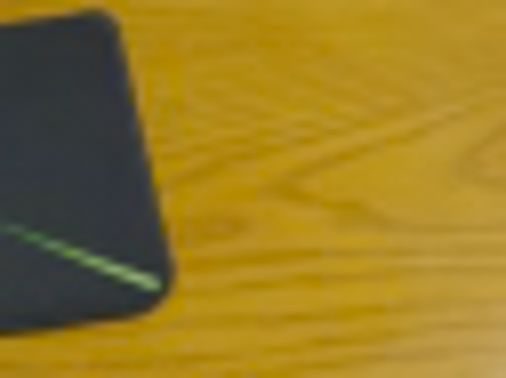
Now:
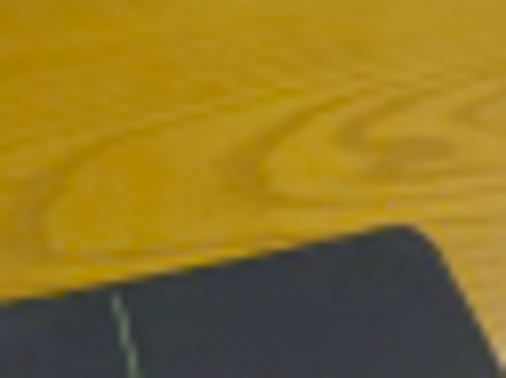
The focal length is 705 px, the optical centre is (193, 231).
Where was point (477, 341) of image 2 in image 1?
[120, 69]
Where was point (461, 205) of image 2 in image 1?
[158, 4]
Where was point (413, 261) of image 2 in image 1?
[96, 28]
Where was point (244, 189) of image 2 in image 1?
out of view
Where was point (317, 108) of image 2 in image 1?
out of view
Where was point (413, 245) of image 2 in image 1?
[102, 21]
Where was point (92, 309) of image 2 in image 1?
out of view
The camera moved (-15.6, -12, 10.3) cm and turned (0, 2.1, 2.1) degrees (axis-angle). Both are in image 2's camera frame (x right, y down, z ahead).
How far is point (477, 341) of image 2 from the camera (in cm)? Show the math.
Same point in image 1: (120, 69)
Lens distortion: too large to triangulate
Estimated depth ~ 24.1 cm
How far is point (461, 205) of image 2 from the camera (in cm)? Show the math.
Same point in image 1: (158, 4)
Lens distortion: too large to triangulate
Estimated depth ~ 29.0 cm
